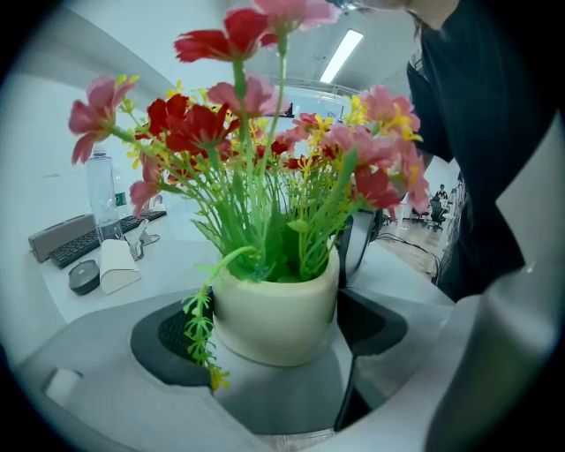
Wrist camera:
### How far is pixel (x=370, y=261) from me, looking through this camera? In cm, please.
approx. 22.1 centimeters

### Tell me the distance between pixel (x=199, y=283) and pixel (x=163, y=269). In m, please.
approx. 0.083 meters

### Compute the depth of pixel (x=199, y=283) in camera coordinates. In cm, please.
approx. 15.5 centimeters

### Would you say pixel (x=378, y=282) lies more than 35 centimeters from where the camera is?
no

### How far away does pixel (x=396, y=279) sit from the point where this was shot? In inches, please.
approx. 6.5 inches

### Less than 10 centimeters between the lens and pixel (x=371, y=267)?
no

